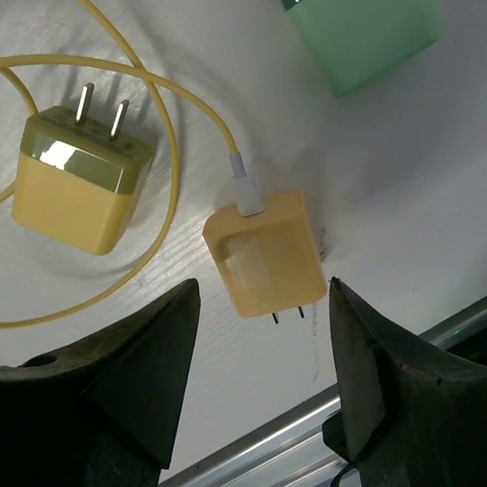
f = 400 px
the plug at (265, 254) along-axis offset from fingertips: 1.4 centimetres
